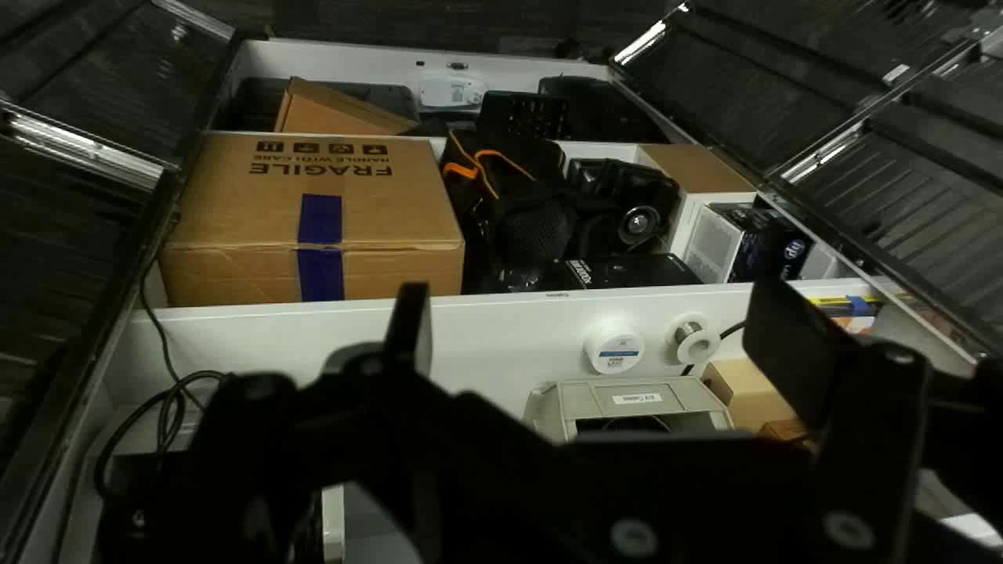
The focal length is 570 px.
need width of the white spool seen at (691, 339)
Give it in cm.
5.4 cm

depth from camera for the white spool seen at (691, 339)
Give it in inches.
27.2 in

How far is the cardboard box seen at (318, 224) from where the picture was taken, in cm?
67.2 cm

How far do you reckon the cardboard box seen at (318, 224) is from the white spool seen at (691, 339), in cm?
46.3 cm

